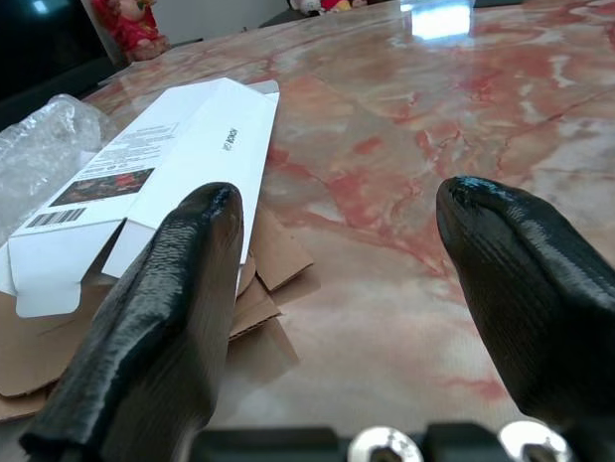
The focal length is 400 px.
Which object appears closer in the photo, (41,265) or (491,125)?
(41,265)

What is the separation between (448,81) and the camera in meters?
0.36

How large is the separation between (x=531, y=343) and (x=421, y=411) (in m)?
0.08

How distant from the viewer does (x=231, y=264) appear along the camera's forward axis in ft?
0.30

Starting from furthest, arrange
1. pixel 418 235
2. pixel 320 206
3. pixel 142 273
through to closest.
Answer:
1. pixel 320 206
2. pixel 418 235
3. pixel 142 273

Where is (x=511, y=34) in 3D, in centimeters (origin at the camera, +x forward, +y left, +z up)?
(43.2, -21.8, 21.1)

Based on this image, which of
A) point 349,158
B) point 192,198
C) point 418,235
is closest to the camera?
point 192,198

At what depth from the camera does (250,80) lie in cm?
51.6

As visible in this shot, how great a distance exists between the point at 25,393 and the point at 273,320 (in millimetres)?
102

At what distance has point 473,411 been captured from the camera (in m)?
0.13

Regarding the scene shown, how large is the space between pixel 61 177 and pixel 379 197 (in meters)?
0.23

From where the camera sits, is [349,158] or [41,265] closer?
[41,265]

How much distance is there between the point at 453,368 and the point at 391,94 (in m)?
0.28

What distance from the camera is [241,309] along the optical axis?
17.8cm

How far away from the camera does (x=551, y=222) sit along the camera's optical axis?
0.220 ft

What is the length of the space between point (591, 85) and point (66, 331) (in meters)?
0.37

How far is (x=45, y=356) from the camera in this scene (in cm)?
17.0

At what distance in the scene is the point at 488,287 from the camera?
7.7 centimetres

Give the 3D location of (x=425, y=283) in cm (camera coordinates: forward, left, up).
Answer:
(17.8, -5.2, -2.3)

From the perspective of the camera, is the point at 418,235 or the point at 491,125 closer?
the point at 418,235

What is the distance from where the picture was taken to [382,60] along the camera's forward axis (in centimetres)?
46.2

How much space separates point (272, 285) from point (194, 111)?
18.4 centimetres

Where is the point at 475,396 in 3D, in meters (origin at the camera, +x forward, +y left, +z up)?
(0.133, -0.055, -0.055)
